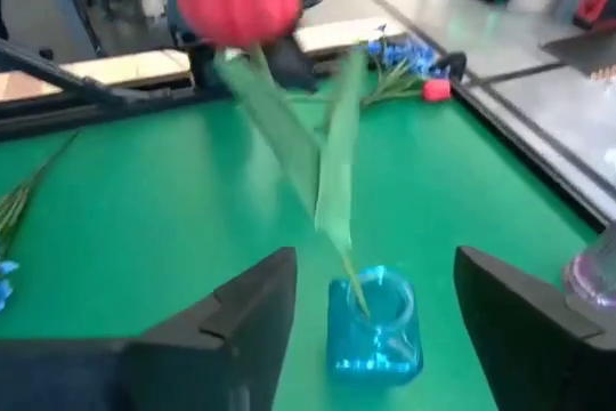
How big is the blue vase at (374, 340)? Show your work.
Actual size ≈ 8.4 cm
Edges: (374, 267), (374, 384)
Size in pixels = 384 - 267 = 117 px
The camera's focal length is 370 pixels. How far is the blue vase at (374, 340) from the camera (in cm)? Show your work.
Depth = focal length × actual size / size in pixels = 370 × 8.4 / 117 = 26.6 cm
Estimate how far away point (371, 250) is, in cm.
42.3
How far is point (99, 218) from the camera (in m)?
0.437
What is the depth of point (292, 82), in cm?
36.1
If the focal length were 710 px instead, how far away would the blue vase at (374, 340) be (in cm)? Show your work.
Depth = focal length × actual size / size in pixels = 710 × 8.4 / 117 = 51.0 cm
